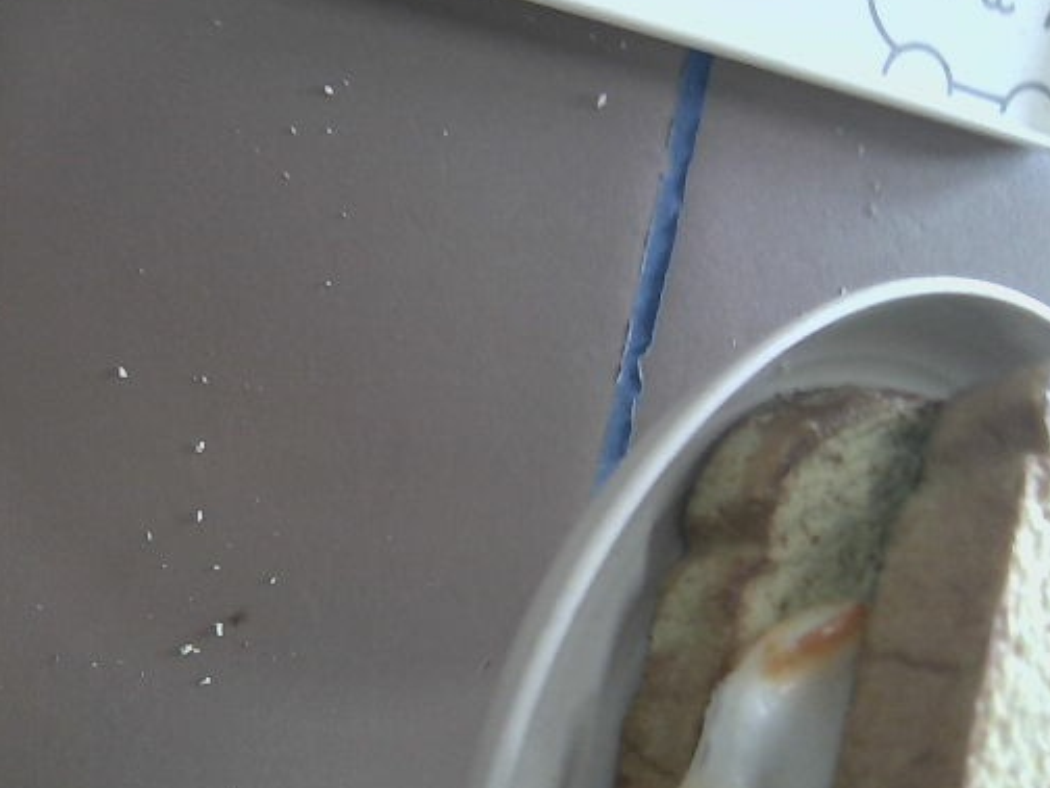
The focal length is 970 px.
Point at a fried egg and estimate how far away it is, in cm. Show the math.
Position in the image: (748, 745)
Edge pixels: (700, 733), (831, 780)
Span in the image = sqrt((831 - 700)^2 + (780 - 733)^2) = 139 px
True span: about 2.2 cm
Depth = focal length * true span / span in the image = 970 * 2.2 / 139 = 15.4 cm
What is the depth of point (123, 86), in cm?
23.5
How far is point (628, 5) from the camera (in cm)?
27.4
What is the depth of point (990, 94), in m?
0.327
